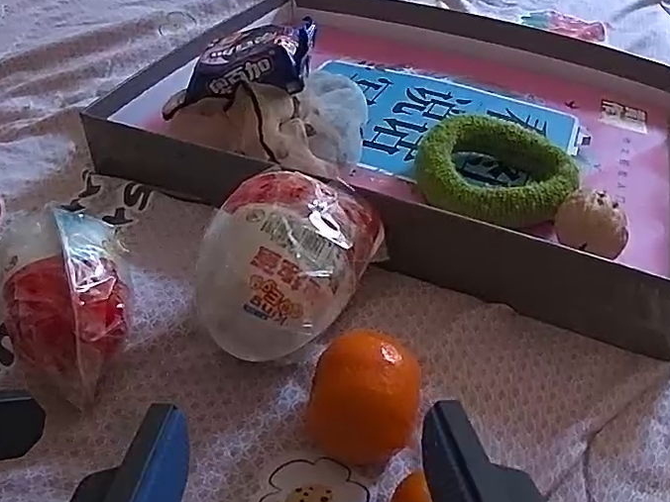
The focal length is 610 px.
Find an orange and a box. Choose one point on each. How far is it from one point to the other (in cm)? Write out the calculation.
Orange: at (363, 415), depth ≈ 17.3 cm
Box: at (643, 303), depth ≈ 20.2 cm
Difference in the image plane ≈ 11.2 cm
Depth difference = 20.2 - 17.3 = 2.9 cm
Distance = sqrt(difference in the image plane^2 + depth difference^2) = sqrt(11.2^2 + 2.9^2) = 11.6 cm
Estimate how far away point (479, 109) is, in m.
0.341
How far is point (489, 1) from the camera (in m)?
0.478
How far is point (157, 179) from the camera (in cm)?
28.9
